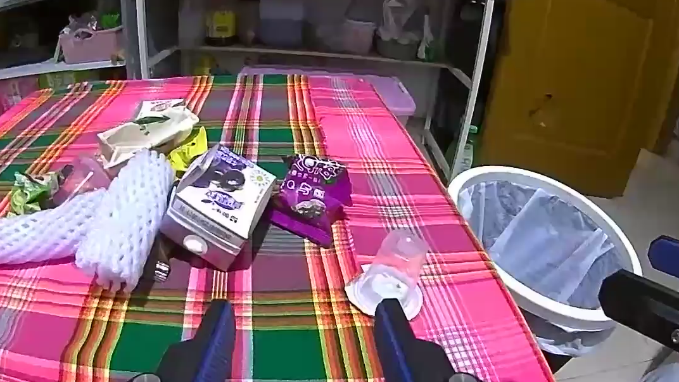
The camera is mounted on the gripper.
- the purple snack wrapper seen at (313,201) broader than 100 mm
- no
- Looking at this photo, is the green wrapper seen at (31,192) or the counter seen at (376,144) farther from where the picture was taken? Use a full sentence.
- Given the green wrapper seen at (31,192) and the counter, the farther one from the lens is the counter.
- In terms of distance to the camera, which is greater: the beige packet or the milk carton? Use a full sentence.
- Out of the beige packet and the milk carton, the one further from the camera is the beige packet.
